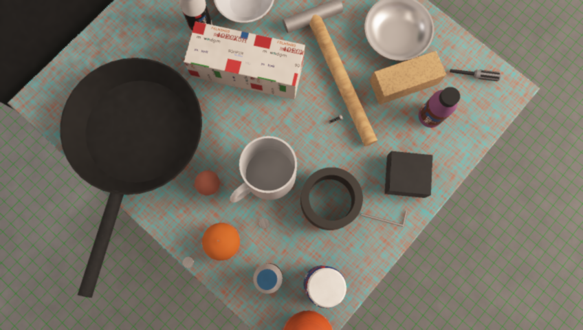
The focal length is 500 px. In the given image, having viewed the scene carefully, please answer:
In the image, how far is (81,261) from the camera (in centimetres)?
148.1

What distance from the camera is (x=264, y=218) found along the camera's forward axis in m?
0.861

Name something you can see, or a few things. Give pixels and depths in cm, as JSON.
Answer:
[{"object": "bowl", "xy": [399, 29], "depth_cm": 92.6}, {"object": "bottle", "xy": [439, 107], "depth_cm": 80.8}, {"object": "ball", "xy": [207, 183], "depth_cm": 83.0}]

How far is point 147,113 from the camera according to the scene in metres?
0.891

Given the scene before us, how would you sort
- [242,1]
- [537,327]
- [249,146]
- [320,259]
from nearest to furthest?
[249,146], [320,259], [242,1], [537,327]

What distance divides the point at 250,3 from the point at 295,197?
0.373 m

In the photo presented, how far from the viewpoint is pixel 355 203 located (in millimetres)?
821

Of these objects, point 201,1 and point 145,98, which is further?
point 145,98

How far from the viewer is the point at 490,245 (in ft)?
4.928

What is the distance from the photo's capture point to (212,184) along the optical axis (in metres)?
0.834

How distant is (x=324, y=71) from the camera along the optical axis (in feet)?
2.997

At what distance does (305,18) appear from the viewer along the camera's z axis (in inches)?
35.64

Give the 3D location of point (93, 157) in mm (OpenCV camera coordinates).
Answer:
(-347, -13, 875)

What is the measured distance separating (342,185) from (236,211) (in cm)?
18.9

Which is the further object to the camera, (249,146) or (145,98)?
(145,98)

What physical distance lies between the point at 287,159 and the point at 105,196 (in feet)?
2.808

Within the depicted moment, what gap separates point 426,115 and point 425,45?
136 millimetres

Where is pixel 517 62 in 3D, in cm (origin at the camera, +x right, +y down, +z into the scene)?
(72.9, -33.2, 161.1)
